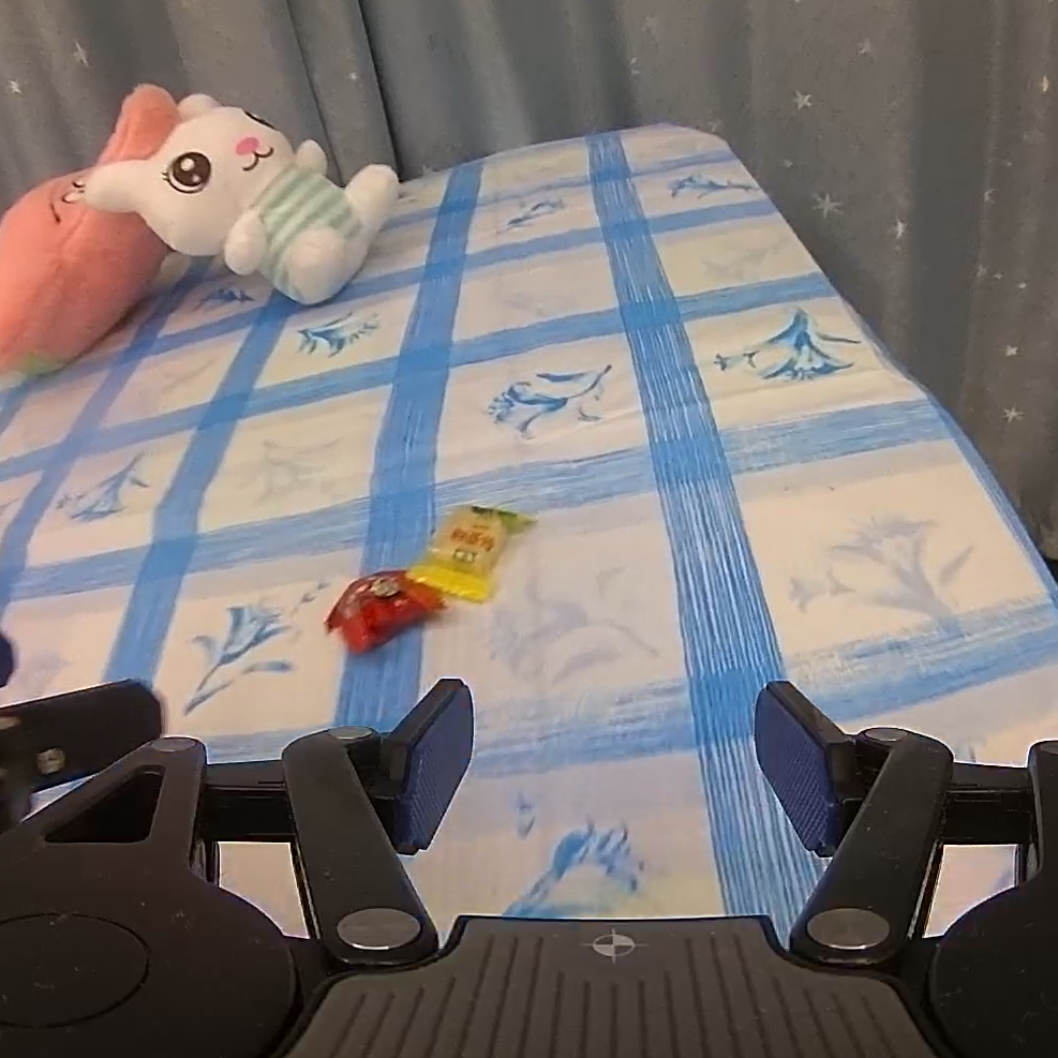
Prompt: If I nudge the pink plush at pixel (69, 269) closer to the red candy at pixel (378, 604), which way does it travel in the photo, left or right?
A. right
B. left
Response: A

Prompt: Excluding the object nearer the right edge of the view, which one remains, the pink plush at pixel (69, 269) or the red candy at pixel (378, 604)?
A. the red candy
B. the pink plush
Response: B

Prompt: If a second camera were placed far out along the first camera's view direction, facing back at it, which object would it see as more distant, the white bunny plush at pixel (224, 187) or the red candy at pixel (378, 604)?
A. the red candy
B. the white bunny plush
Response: A

